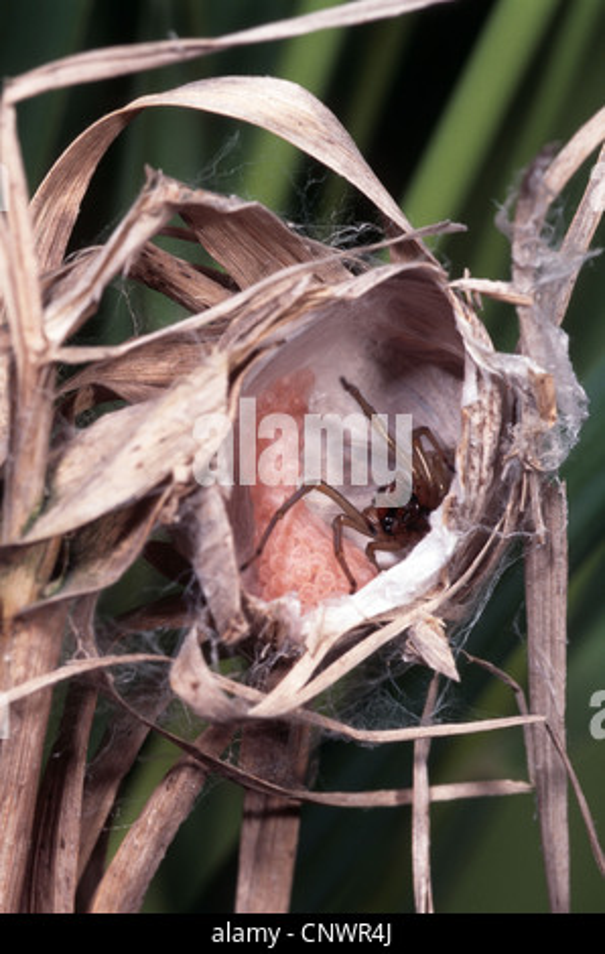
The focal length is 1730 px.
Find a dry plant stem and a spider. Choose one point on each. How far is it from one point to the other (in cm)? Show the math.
Dry plant stem: pixel (551, 689), depth ~ 15.8 cm
Spider: pixel (374, 516), depth ~ 18.1 cm
Difference in the image plane ~ 2.2 cm
Depth difference = 18.1 - 15.8 = 2.3 cm
Straight-line distance = sqrt(difference in the image plane**2 + depth difference**2) = sqrt(2.2**2 + 2.3**2) = 3.2 cm
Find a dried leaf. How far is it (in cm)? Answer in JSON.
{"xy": [132, 451], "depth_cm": 13.5}
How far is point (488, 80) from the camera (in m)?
0.19
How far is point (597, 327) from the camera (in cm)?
20.6
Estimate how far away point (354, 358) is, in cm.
17.0
